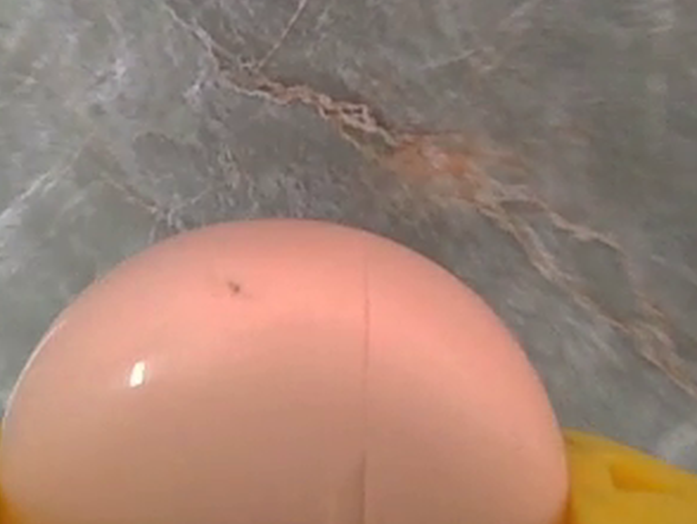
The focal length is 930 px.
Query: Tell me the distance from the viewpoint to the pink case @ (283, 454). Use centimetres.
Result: The camera is 7.4 centimeters from the pink case @ (283, 454).
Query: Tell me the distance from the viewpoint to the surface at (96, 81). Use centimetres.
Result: The camera is 13.3 centimeters from the surface at (96, 81).
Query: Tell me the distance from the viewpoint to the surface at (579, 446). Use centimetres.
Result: The camera is 9.0 centimeters from the surface at (579, 446).
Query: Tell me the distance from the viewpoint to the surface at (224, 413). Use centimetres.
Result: The camera is 7.3 centimeters from the surface at (224, 413).
